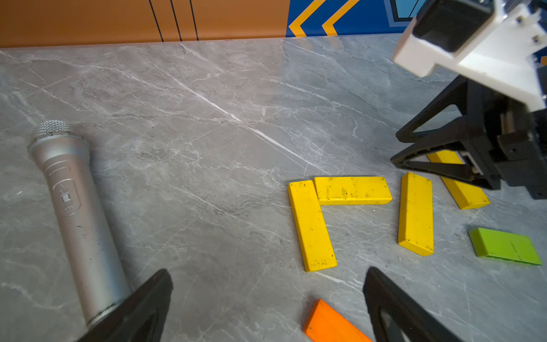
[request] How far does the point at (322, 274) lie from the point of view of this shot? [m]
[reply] Around 0.211 meters.
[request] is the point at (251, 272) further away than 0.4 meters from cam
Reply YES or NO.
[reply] NO
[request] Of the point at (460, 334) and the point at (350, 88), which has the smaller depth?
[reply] the point at (460, 334)
